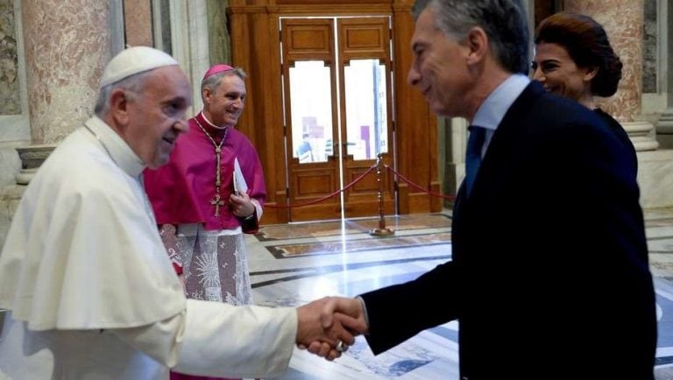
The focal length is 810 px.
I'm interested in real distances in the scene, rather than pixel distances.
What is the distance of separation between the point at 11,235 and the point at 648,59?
11.9 meters

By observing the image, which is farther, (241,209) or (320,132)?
(320,132)

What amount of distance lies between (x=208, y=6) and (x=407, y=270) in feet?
18.1

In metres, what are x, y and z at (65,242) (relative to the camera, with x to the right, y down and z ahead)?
(-0.67, 0.13, 2.01)

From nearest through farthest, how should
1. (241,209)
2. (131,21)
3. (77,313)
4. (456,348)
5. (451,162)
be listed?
(77,313) → (241,209) → (456,348) → (131,21) → (451,162)

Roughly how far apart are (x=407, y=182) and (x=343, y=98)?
5.13 ft

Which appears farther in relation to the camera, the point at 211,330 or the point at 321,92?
the point at 321,92

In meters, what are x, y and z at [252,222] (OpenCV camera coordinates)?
(-0.45, 0.18, 4.34)

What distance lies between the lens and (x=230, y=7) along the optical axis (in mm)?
11250

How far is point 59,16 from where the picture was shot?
691 cm

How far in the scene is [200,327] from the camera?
6.84 feet

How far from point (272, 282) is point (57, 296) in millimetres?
5462

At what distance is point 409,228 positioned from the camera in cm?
1077

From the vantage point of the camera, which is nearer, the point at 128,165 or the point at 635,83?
the point at 128,165

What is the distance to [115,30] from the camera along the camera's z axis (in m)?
8.66

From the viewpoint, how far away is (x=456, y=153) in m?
12.5

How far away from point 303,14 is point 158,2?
2060mm

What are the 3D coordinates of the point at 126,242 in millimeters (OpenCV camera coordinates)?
(-519, 129, 2008)

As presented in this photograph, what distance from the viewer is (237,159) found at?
173 inches

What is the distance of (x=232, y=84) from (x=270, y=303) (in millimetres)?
2745

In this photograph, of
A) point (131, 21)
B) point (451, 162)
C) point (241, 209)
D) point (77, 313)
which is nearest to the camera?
point (77, 313)

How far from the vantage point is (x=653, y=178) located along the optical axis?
11281 mm

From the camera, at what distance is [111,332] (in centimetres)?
209
